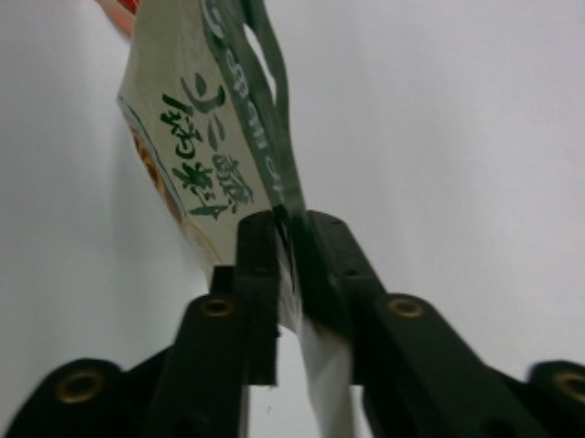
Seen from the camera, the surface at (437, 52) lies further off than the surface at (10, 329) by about 11.3 cm.
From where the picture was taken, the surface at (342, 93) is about 28.4 cm away.
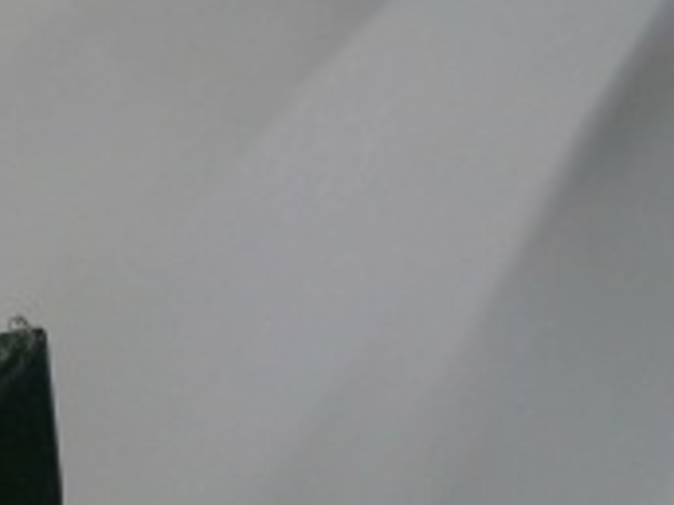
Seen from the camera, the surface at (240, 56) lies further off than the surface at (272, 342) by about 8.6 cm.
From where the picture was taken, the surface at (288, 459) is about 22.1 cm away.
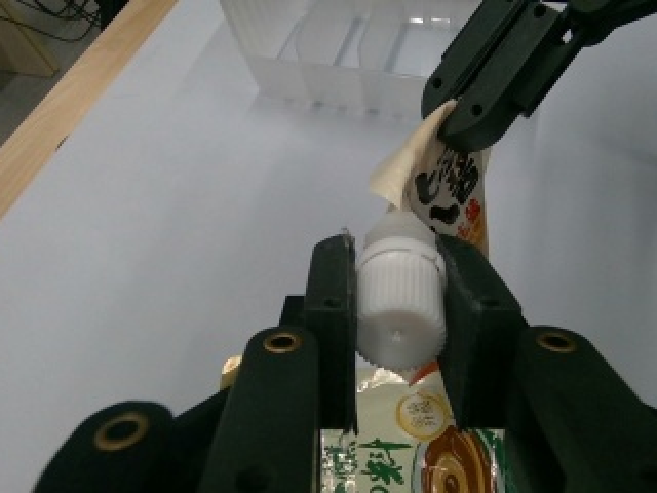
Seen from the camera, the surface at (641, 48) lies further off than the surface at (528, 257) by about 8.0 cm.
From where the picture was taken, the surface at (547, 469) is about 6.0 cm away.
